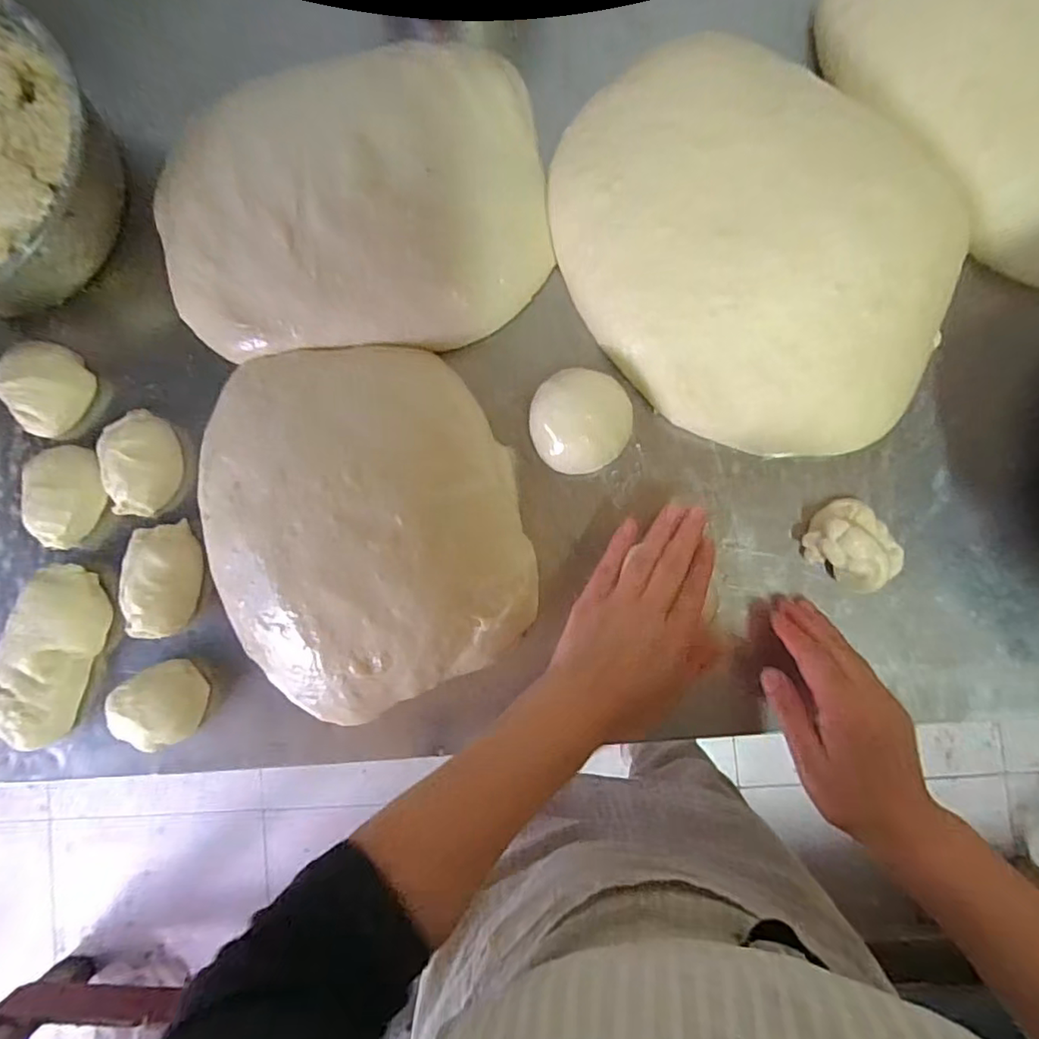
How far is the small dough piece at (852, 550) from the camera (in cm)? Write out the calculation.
Edge pixels: (816, 511), (883, 587)
True size ≈ 7.4 cm
Size in pixels = √((883 − 816)² + (587 − 511)²) = 101 px
Focal length ≈ 600 px
Distance from the camera = focal length × true size ÷ size in pixels = 600 × 7.4 ÷ 101 = 44.0 cm
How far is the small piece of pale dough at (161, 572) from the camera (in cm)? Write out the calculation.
Edge pixels: (160, 524), (159, 639)
True size ≈ 9.2 cm
Size in pixels = √((160 − 159)² + (639 − 524)²) = 115 px
Distance from the camera = focal length × true size ÷ size in pixels = 600 × 9.2 ÷ 115 = 48.0 cm
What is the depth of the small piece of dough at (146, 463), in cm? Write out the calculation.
Edge pixels: (143, 409), (143, 518)
True size ≈ 8.9 cm
Size in pixels = 518 − 409 = 109 px
Distance from the camera = focal length × true size ÷ size in pixels = 600 × 8.9 ÷ 109 = 49.0 cm
